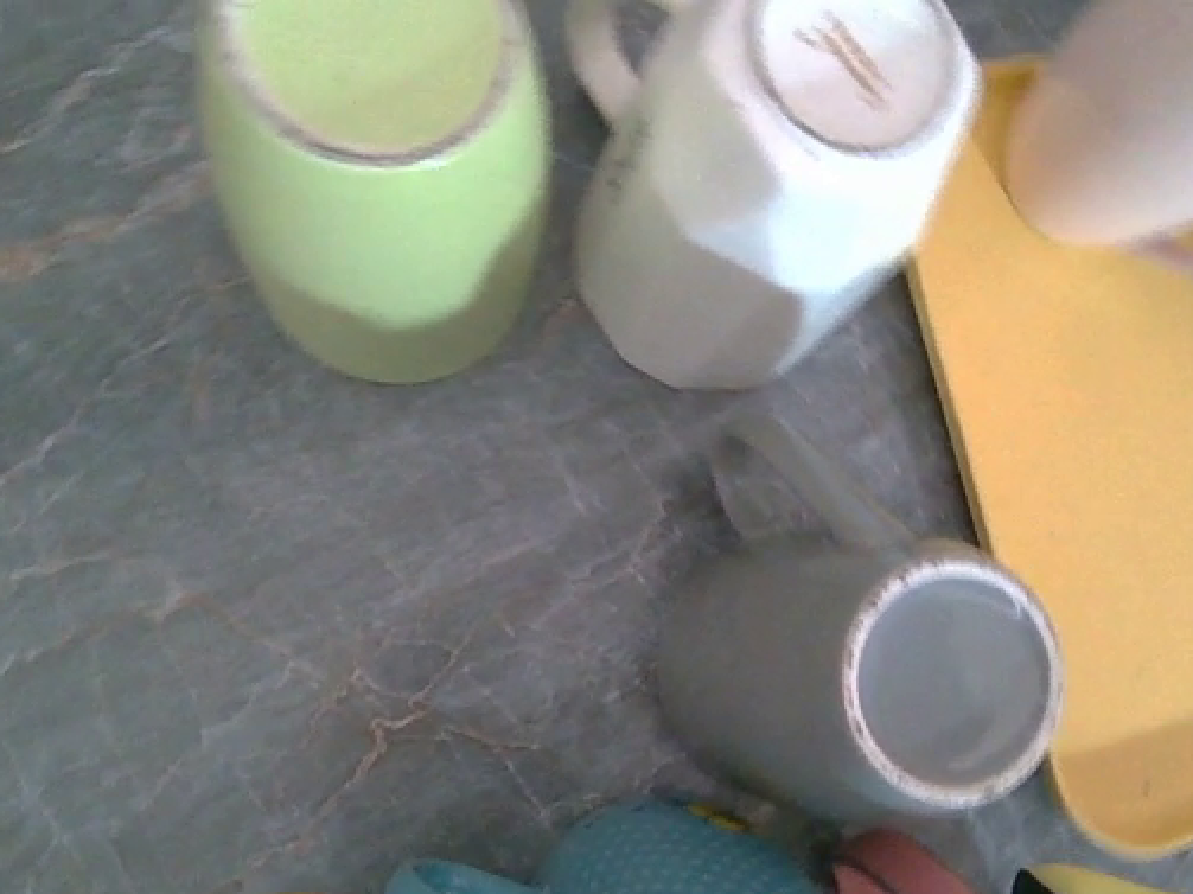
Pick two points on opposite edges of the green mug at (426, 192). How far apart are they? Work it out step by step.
Physical span ≈ 7.2 cm
Edge pixels: (217, 192), (546, 192)
Span in the image = 546 − 217 = 329 px
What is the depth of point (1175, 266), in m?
0.304
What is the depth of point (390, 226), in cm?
18.9
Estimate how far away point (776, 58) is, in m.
0.187
